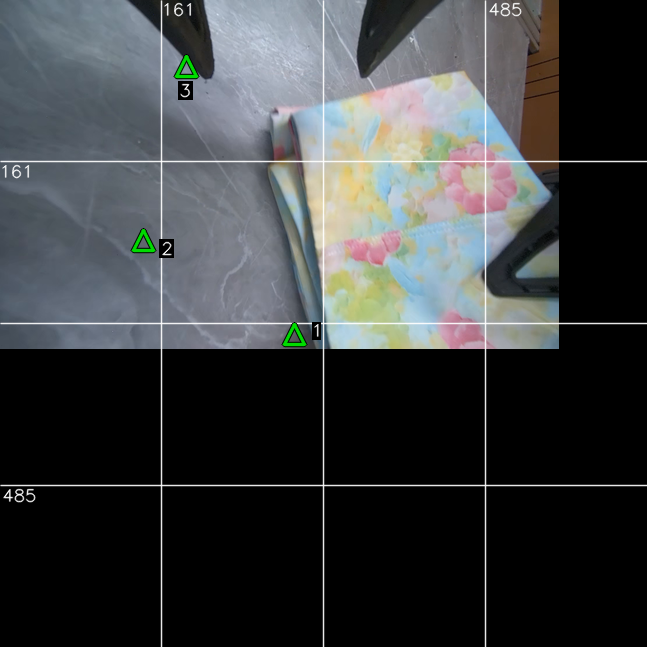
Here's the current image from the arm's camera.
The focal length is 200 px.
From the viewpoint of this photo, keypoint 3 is 0.127 meters away.
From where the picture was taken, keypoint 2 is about 0.119 meters away.
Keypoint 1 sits 0.170 meters from the camera.
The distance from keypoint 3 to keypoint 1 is 0.211 meters.
